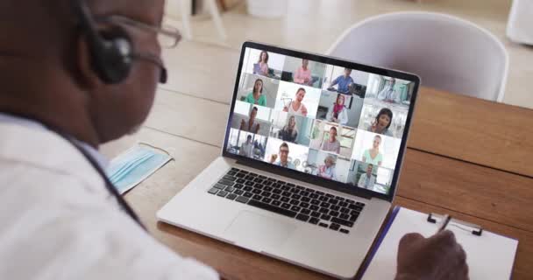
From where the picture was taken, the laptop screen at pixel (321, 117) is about 1.74 m away.
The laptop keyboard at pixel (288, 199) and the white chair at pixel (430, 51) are 0.92 m apart.
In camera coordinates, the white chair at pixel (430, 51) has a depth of 2.44 m.
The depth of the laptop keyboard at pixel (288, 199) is 1.69 m.
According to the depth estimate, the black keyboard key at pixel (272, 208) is 1.66 m from the camera.
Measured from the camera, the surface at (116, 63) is 1.24 m away.
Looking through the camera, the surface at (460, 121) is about 2.00 m away.
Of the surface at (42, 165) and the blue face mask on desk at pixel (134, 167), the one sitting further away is the blue face mask on desk at pixel (134, 167).
